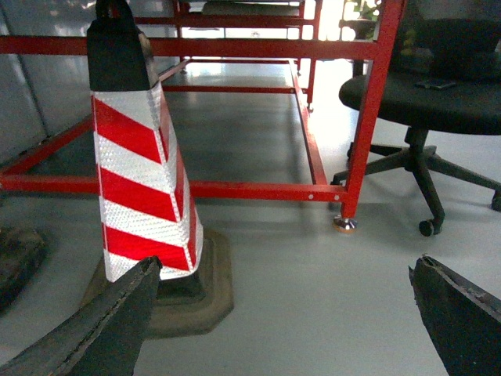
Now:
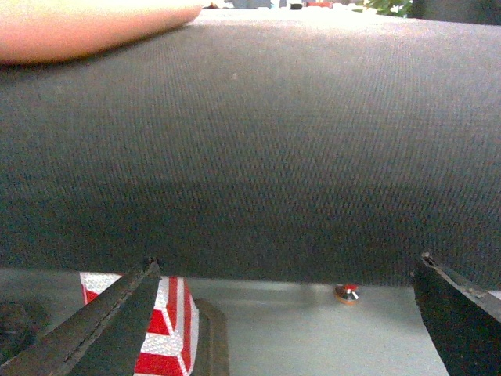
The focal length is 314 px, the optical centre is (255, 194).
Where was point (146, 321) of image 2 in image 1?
on the gripper
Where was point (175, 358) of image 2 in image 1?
[181, 248]
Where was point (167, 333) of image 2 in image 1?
[175, 219]
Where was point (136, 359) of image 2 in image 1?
on the gripper
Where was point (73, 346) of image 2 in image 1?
on the gripper
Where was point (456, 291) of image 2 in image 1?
on the gripper
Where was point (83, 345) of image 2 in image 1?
on the gripper
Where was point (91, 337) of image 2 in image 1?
on the gripper
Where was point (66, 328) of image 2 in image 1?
on the gripper
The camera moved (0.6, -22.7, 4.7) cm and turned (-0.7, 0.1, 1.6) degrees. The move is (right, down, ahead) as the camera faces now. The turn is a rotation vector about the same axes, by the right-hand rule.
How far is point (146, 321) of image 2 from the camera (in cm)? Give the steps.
Same point in image 1: it moves with the camera, so can't triangulate
Depth by eye ≈ 9.3 cm
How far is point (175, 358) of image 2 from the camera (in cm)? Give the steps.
Same point in image 1: (181, 248)
Lens distortion: small
With the camera's turn undone = (181, 248) rotated by (0.7, -0.1, -1.6) degrees = (182, 246)
Shift in y = 246 - 358 = -112 px
Pixels from centre = 246 - 194 = 52 px
Depth = (focal length · move down - pixels from centre · move ahead) / shift = (314 · (-22.7) - 52 · 4.7) / (-112) = (-7127.8 - 244.4) / (-112) = -7372.2 / (-112) = 65.8 cm
